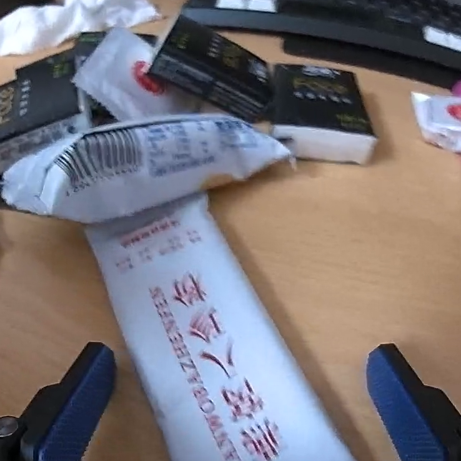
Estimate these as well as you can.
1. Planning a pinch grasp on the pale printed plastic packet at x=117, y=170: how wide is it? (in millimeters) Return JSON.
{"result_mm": 31}
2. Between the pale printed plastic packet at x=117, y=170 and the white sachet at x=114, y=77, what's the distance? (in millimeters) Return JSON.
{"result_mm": 63}
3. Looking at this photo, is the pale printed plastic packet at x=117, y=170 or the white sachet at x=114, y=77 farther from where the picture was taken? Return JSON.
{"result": "white sachet"}
